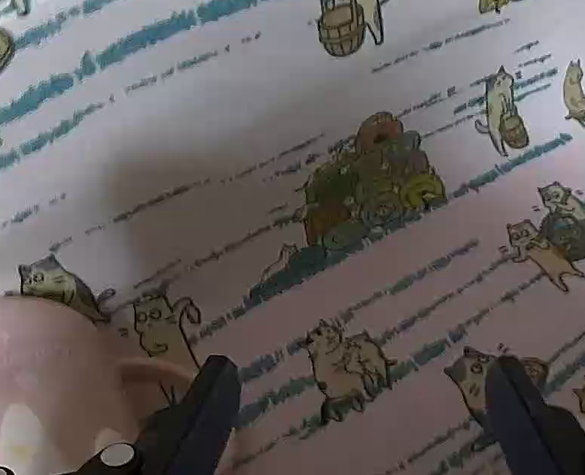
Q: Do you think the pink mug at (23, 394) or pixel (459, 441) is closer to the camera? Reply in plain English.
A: The pink mug at (23, 394) sits closer.
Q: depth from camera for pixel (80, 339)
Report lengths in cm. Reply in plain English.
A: Its depth is about 14.9 cm.
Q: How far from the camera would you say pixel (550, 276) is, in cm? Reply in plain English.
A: Estimated at 18.6 cm.
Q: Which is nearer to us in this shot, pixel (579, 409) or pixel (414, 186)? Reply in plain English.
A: pixel (579, 409)
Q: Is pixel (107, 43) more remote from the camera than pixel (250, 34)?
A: nope
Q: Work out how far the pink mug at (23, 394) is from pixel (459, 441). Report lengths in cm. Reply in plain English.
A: I'd say 15.1 cm.
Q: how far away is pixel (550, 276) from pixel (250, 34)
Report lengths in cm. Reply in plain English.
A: Around 16.2 cm, point to point.
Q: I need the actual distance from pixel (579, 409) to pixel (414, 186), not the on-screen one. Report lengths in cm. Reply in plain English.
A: approx 13.2 cm
